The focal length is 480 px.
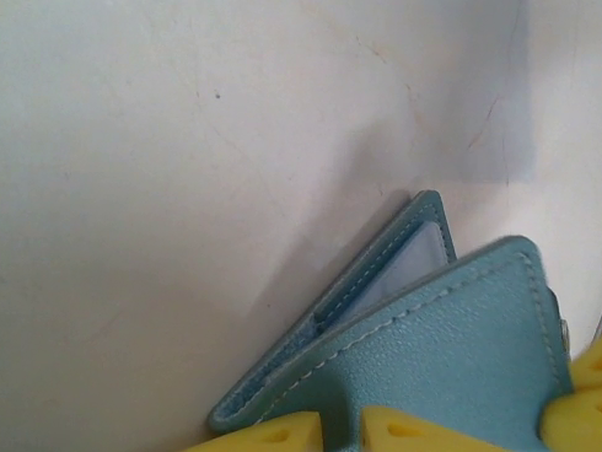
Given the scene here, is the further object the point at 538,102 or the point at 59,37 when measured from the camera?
the point at 538,102

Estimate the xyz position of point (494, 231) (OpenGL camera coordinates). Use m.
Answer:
(0.078, -0.002, -0.192)

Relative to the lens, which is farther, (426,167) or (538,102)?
(538,102)

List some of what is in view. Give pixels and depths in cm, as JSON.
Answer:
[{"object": "teal wallet", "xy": [449, 349], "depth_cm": 10.1}]

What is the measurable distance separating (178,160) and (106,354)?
3.1 centimetres

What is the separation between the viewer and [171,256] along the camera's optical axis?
0.078 m

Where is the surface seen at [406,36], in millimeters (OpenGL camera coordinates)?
(28, 51, -131)

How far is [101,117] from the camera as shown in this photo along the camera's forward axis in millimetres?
69

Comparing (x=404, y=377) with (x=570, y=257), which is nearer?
(x=404, y=377)

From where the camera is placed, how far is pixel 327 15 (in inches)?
4.13

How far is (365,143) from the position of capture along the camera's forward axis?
11.8 centimetres

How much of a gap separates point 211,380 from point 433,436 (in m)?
0.039

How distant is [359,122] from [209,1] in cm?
4.7

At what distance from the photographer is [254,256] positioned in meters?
0.092

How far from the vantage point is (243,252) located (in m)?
0.090

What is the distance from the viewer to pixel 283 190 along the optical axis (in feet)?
0.318

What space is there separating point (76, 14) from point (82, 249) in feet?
0.102

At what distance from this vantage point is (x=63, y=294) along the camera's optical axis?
2.58 inches
